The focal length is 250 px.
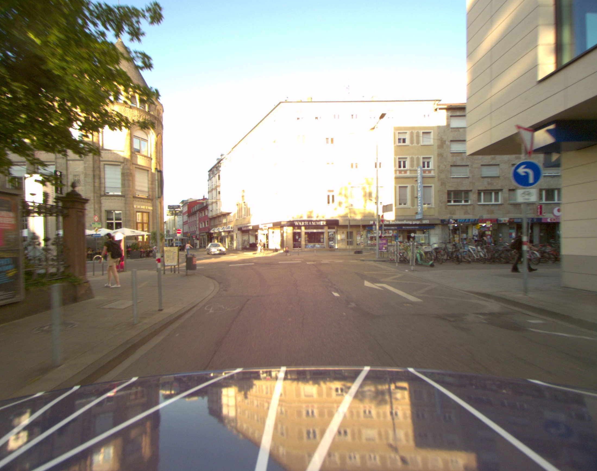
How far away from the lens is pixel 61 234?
523 cm

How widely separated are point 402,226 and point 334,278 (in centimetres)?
2235

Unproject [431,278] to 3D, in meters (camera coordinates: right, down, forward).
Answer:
(4.98, 1.62, 9.62)

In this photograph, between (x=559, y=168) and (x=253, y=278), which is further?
(x=253, y=278)

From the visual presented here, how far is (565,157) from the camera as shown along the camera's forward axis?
21.3ft

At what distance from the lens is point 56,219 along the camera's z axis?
16.8ft

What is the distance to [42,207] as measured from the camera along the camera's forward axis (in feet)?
17.6

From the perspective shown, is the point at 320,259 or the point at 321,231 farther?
the point at 321,231

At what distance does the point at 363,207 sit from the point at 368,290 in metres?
23.0

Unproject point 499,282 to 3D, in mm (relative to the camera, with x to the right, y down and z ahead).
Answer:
(6283, 1510, 8121)

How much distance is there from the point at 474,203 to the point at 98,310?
35727 mm

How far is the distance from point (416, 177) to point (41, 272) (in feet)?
106

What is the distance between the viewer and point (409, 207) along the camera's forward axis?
29832mm

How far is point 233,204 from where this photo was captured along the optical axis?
1696 inches

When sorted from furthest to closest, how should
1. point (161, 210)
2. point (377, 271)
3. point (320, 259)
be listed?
point (161, 210) → point (320, 259) → point (377, 271)

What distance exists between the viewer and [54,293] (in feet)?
15.9

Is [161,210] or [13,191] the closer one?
[13,191]

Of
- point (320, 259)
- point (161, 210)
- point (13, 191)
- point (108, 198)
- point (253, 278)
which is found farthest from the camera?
point (161, 210)

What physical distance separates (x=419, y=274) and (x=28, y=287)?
12.3 m

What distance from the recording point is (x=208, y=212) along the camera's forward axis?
5833cm

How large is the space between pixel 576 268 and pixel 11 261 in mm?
11813

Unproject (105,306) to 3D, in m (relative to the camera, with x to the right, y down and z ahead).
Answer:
(-4.67, 1.71, 5.64)

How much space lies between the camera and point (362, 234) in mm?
30373
